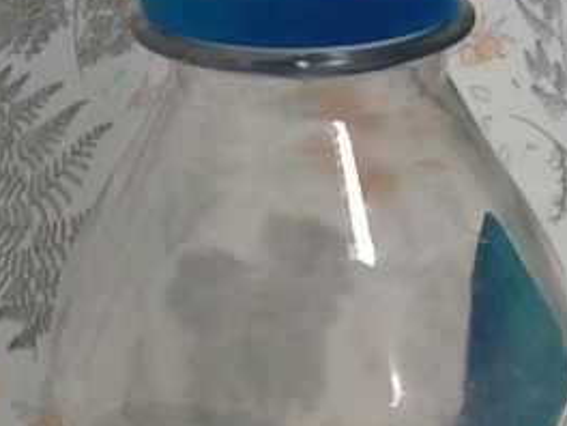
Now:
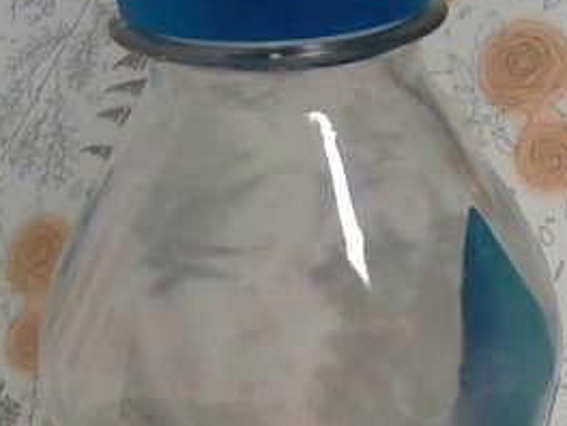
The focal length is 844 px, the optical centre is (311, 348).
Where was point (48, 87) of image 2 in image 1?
out of view
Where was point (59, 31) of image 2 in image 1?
out of view
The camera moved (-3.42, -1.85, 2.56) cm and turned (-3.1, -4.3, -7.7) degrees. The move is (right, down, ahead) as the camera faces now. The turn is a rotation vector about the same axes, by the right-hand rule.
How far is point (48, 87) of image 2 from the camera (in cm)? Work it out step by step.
In image 1: out of view, so can't triangulate
Depth ≈ 42.0 cm
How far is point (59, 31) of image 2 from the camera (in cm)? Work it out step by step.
In image 1: out of view, so can't triangulate
Depth ≈ 42.4 cm
